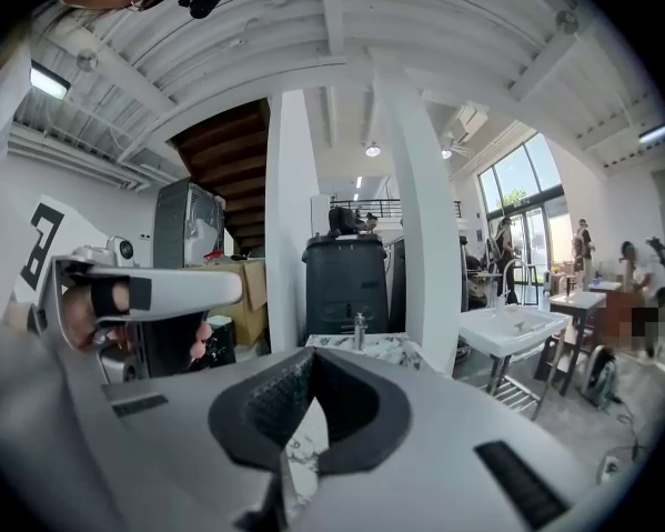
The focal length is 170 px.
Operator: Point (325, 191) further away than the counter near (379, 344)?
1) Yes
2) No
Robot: 1
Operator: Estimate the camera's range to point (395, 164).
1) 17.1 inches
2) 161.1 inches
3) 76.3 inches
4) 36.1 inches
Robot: 4
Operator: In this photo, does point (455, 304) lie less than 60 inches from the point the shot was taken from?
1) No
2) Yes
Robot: 2
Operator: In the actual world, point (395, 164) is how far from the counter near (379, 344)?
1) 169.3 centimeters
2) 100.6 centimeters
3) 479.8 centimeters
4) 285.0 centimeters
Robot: 2
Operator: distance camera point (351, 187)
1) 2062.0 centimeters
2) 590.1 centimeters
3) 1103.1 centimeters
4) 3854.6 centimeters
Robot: 2
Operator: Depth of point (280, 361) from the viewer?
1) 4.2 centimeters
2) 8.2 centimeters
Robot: 2
